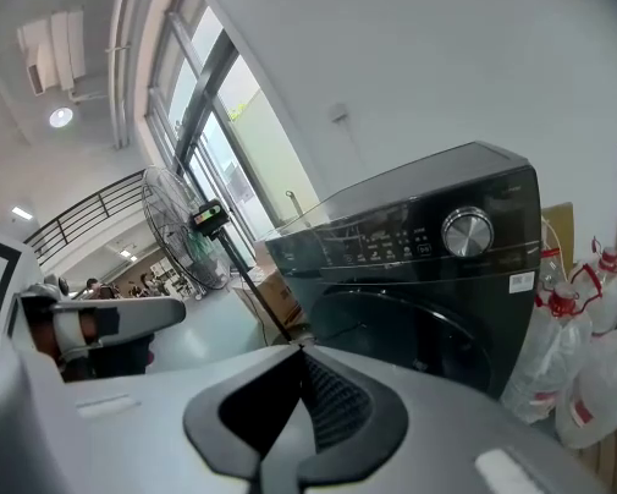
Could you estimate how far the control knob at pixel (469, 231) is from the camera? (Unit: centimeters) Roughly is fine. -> 19 cm
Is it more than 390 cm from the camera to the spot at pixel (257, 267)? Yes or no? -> no
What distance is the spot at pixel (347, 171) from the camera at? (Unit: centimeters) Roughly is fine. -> 103 cm
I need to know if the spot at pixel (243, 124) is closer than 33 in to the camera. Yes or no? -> no
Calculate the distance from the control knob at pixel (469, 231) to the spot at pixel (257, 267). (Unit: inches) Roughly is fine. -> 69 in
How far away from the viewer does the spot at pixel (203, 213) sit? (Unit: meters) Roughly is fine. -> 0.85 m
